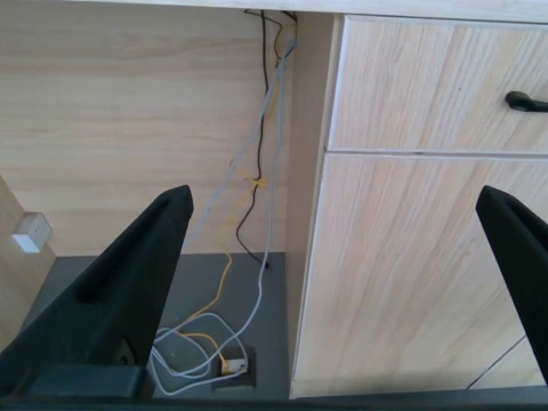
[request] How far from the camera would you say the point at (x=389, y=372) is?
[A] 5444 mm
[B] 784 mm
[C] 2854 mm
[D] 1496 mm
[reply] B
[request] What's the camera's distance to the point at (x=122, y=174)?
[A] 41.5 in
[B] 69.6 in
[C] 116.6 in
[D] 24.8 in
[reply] A
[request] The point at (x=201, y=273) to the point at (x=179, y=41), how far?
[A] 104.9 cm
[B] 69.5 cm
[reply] B
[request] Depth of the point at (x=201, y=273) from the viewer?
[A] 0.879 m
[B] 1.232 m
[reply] B
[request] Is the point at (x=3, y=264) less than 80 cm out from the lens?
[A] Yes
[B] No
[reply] B
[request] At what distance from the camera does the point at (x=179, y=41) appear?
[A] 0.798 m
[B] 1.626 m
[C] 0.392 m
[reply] A
